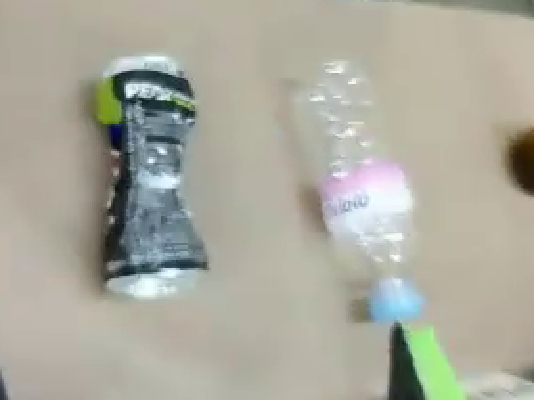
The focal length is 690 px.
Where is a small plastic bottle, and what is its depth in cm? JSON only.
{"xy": [362, 184], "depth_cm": 41.5}
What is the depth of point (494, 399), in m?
0.40
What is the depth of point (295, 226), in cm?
44.8
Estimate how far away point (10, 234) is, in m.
0.39
